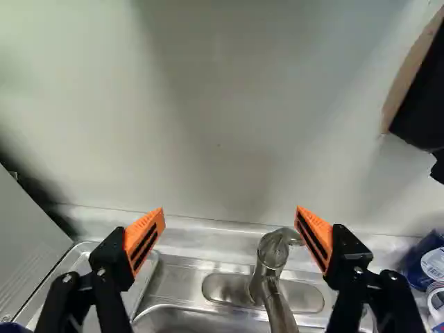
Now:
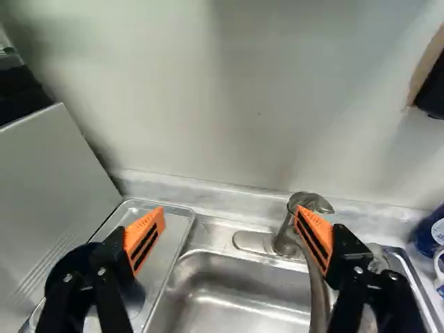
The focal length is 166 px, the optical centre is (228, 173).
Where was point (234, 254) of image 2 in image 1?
[204, 306]
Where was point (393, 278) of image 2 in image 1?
on the gripper
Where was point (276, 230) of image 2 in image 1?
[253, 270]
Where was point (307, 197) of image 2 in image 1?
[278, 244]
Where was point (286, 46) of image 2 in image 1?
[238, 70]
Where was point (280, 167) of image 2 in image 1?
[251, 200]
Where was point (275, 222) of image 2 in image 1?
[250, 260]
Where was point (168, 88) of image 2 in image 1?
[109, 118]
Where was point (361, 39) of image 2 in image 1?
[323, 60]
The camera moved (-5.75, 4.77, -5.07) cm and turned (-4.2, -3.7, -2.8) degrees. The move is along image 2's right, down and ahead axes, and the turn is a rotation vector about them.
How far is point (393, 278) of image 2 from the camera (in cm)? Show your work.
In image 1: it moves with the camera, so can't triangulate
Depth ≈ 9.6 cm
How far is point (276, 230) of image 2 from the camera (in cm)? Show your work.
In image 1: (253, 270)
Lens distortion: small
Without the rotation = (253, 270) rotated by (4.2, 3.7, 2.8) degrees = (259, 257)
Shift in y = 257 - 230 = 27 px
Pixels from centre = 257 - 173 = 84 px
Depth = (focal length × move down - pixels from centre × move ahead) / shift = (166 × 4.77 - 84 × (-5.07)) / 27 = (791.82 - (-425.88)) / 27 = 1217.7 / 27 = 45.1 cm
